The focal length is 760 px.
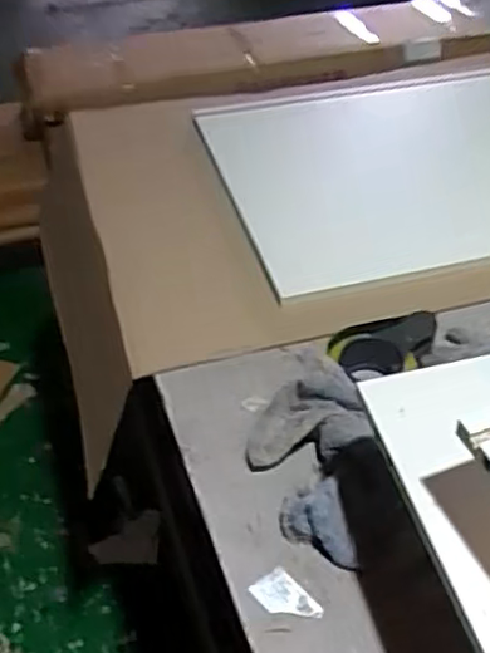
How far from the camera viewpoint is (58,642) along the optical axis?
1514 mm

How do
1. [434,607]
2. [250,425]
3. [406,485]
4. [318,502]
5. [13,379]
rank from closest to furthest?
[406,485] < [434,607] < [318,502] < [250,425] < [13,379]

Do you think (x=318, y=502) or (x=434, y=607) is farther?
(x=318, y=502)

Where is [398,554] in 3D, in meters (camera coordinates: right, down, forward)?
(0.152, 0.226, 0.733)

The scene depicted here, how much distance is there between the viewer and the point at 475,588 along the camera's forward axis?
536mm

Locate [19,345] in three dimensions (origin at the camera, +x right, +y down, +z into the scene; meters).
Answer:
(-0.623, 0.058, 2.181)

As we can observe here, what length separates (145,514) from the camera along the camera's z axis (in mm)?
1739

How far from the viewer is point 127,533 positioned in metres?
1.692

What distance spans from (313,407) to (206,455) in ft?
0.447

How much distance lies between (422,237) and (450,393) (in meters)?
1.262

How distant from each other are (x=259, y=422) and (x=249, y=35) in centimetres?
189.1

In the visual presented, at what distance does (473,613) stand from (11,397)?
1774 millimetres

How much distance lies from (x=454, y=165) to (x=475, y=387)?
1.120 metres

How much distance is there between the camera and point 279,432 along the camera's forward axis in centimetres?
86.6

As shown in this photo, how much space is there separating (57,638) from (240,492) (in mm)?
904

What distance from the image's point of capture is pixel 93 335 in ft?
6.907

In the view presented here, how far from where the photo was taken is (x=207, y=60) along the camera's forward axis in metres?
2.597

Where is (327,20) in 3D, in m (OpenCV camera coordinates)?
(0.269, -0.981, 2.516)

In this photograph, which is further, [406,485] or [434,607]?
[434,607]

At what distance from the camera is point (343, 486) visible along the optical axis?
79.6cm

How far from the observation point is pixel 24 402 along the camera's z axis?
2.055 m

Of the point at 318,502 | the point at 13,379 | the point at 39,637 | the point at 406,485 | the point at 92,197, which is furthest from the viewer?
the point at 13,379
